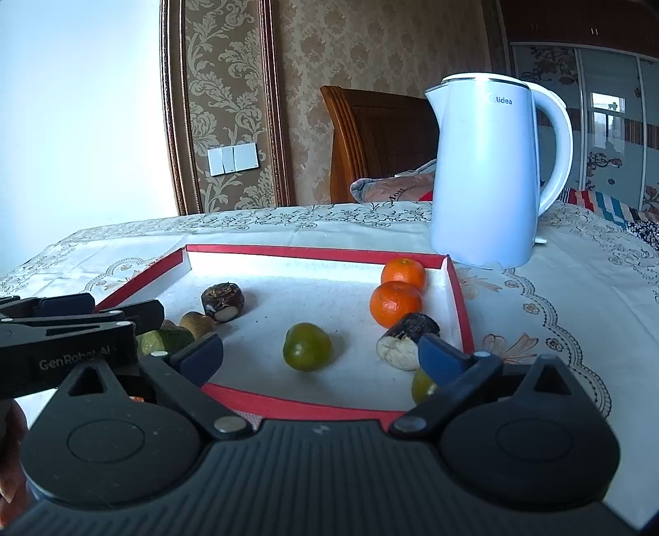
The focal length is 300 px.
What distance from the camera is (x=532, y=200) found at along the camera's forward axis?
1.004ft

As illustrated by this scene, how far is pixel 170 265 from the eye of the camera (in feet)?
1.127

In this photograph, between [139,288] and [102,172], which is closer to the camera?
[139,288]

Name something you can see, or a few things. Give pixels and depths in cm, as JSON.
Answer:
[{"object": "white electric kettle", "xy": [486, 173], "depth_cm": 30.7}, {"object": "green citrus", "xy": [307, 346], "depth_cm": 19.7}]

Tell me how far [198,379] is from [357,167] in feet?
3.849

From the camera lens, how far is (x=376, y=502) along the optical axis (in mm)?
36

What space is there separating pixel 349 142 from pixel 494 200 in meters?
0.933

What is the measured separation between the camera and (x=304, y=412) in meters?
0.145

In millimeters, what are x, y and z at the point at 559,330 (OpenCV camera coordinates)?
(212, 62, 207)

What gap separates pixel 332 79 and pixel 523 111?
1.097 metres

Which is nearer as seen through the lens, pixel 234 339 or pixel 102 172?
pixel 234 339

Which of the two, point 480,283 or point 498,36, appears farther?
point 498,36

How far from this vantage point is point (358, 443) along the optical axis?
0.166ft

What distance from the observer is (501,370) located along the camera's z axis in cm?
7.8

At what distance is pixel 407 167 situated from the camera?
138.0 centimetres

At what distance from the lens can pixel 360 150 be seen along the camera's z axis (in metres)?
1.186

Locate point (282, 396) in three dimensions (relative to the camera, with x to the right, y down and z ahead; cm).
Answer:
(-2.5, 8.9, 18.8)

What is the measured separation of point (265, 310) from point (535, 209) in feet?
1.124
